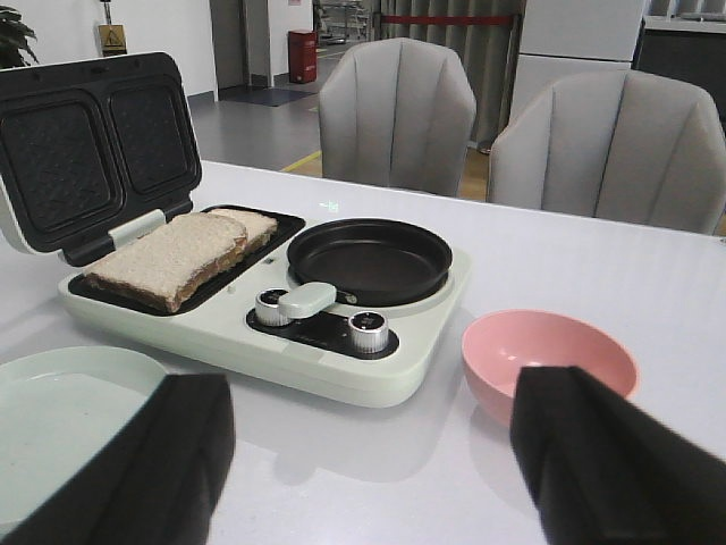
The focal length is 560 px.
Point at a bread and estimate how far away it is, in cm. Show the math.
Pixel: (160, 269)
Endpoints: (120, 295), (244, 226)
Span in pixels = √((244 − 120)² + (295 − 226)²) = 142 px
Real span ≈ 13.4 cm
Distance from the camera = focal length × real span / span in pixels = 560 × 13.4 / 142 = 52.8 cm
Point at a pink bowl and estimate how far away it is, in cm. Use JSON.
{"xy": [505, 341], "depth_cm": 49.0}
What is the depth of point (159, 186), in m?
0.653
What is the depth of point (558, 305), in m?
0.623
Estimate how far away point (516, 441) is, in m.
0.103
